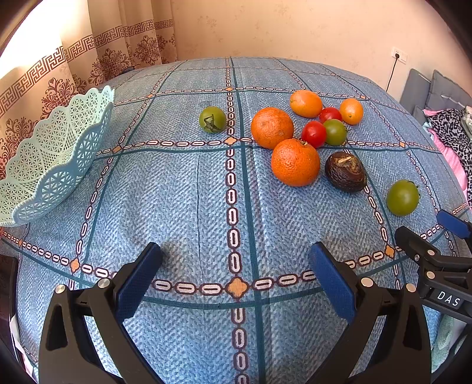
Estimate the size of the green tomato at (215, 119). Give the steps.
True size ~ 2.7 cm
Edges: (198, 119), (226, 119)
Apparent size = 226 - 198 = 28 px
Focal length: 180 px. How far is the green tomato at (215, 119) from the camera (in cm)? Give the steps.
Distance = focal length * true size / apparent size = 180 * 2.7 / 28 = 17.4 cm
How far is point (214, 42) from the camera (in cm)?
78.5
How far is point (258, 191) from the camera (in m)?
0.140
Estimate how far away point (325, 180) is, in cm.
14.5
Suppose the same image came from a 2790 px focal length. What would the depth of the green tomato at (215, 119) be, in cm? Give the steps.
Distance = focal length * true size / apparent size = 2790 * 2.7 / 28 = 269.0 cm
